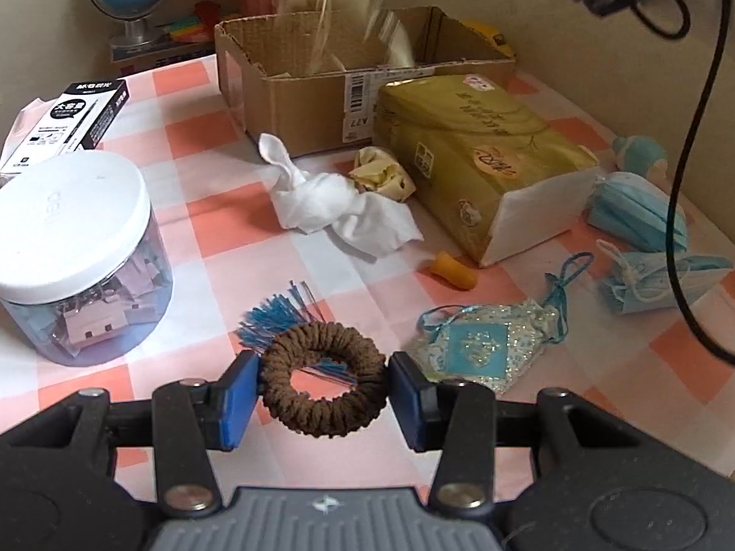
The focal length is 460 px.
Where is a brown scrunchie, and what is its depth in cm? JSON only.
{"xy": [304, 345], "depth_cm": 15.5}
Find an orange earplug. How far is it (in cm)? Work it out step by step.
Pixel: (446, 267)
Edge pixels: (433, 259), (475, 285)
Apparent size = √((475 − 433)² + (285 − 259)²) = 49 px
Physical size ≈ 2.9 cm
Distance = focal length × physical size ÷ apparent size = 460 × 2.9 ÷ 49 = 27.2 cm
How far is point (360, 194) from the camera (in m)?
0.276
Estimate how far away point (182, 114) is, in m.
0.390
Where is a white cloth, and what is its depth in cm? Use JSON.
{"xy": [377, 225], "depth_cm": 26.5}
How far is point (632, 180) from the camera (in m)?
0.293
